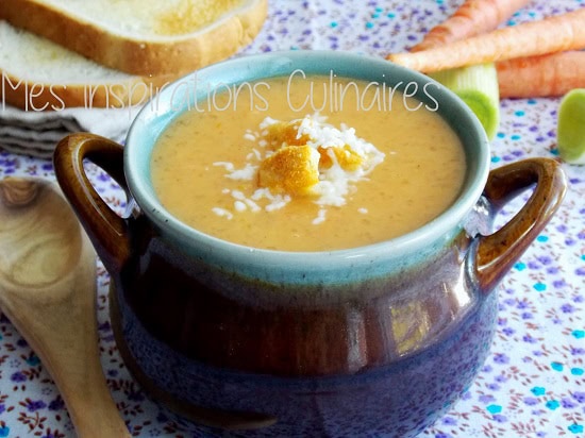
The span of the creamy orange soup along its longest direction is ninety-seven millimetres.
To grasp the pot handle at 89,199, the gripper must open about eighteen millimetres.
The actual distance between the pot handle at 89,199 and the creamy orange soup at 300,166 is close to sixty-five millimetres.
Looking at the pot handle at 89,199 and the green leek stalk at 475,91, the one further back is the green leek stalk.
